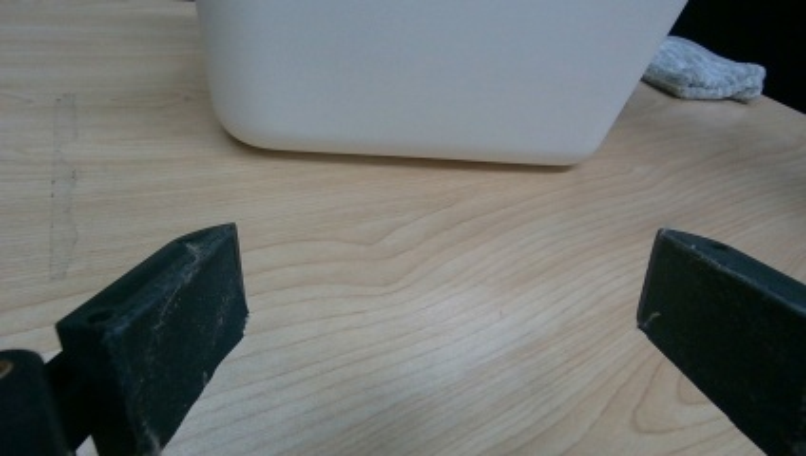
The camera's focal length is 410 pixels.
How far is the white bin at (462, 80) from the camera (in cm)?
21.7
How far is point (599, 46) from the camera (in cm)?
20.8
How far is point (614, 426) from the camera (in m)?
0.148
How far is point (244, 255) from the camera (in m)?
0.176
